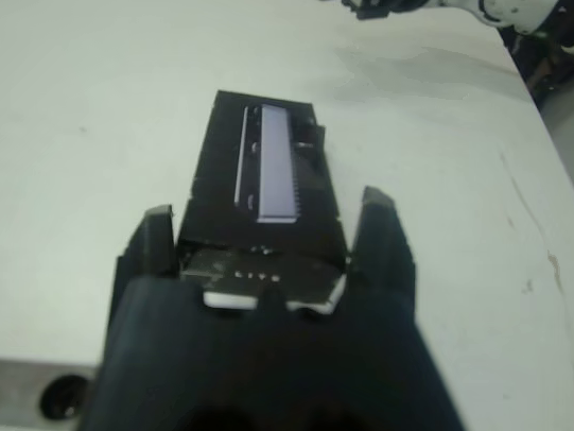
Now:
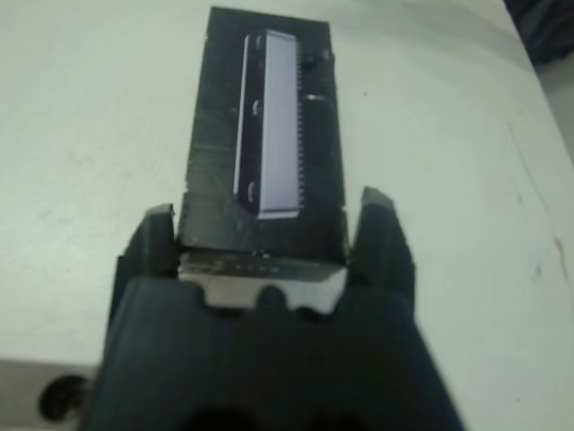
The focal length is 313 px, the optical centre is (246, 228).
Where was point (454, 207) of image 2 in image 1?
[443, 235]
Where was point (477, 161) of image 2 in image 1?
[467, 193]
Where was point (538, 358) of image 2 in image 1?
[529, 362]
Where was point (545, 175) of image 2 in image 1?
[540, 198]
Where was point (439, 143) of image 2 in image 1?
[428, 181]
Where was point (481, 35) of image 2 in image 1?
[472, 77]
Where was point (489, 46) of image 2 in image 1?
[481, 86]
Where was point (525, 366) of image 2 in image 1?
[515, 370]
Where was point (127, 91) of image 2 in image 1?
[173, 172]
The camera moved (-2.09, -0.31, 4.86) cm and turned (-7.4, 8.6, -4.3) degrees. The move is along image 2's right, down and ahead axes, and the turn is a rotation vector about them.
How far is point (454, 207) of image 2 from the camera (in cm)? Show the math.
In image 1: (443, 235)
Lens distortion: small
With the camera's turn undone = (443, 235) rotated by (7.4, -8.6, 4.3) degrees = (384, 207)
Disparity in x = 384 − 454 = -70 px
Pixels from centre = 384 − 246 = 138 px
Depth = (focal length × move right − pixels from centre × move ahead) / disparity = (313 × (-2.09) − 138 × 4.86) / (-70) = (-654.17 − 670.68) / (-70) = -1324.85 / (-70) = 18.9 cm
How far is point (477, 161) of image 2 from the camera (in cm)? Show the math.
In image 1: (467, 193)
Lens distortion: small
With the camera's turn undone = (467, 193) rotated by (7.4, -8.6, 4.3) degrees = (409, 170)
Disparity in x = 409 − 477 = -68 px
Pixels from centre = 409 − 246 = 163 px
Depth = (focal length × move right − pixels from centre × move ahead) / disparity = (313 × (-2.09) − 163 × 4.86) / (-68) = (-654.17 − 792.18) / (-68) = -1446.35 / (-68) = 21.3 cm
